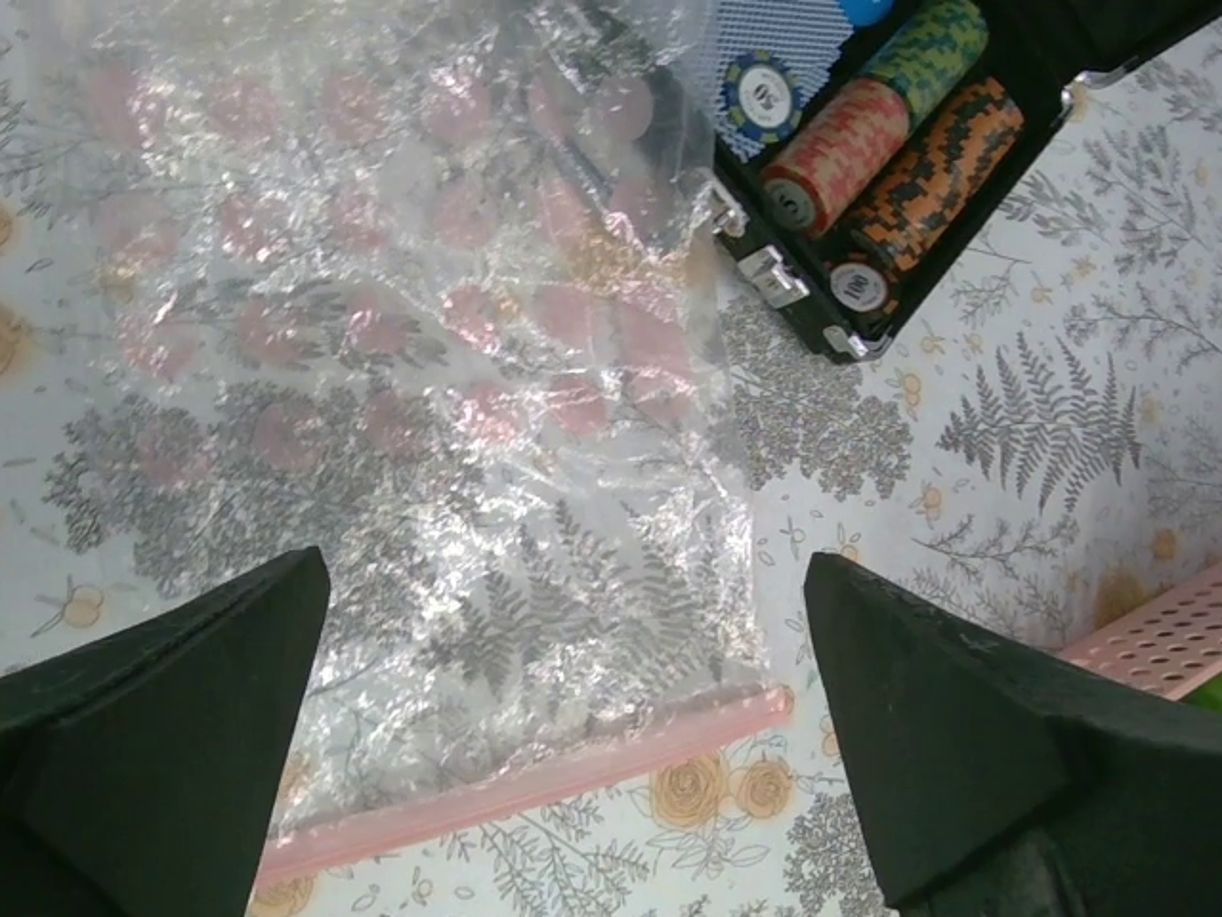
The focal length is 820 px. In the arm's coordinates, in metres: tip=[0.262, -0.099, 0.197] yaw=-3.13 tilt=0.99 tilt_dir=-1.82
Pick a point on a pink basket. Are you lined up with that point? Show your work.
Pink basket: pixel (1192, 631)
Where the gripper would land if lowered straight down: (392, 545)
Gap right in the image ≈ 0.393 m
Gap up in the image ≈ -0.046 m
Image right, in the arm's axes = (cos(yaw), sin(yaw)) = (cos(-3.13), sin(-3.13)) = (-1.000, -0.012)
Image up, in the arm's axes = (-sin(yaw), cos(yaw)) = (0.012, -1.000)
Move = gap right · image right + gap up · image up = 0.393 · (-1.000, -0.012) + (-0.046) · (0.012, -1.000) = (-0.394, 0.041) m
Target = tip + move = (0.262, -0.099) + (-0.394, 0.041) = (-0.132, -0.058) m
Distance to move = √((-0.394)² + 0.041²) = 0.396 m
Lined up (within 0.02 m)? 0.396 ≥ 0.02, so no
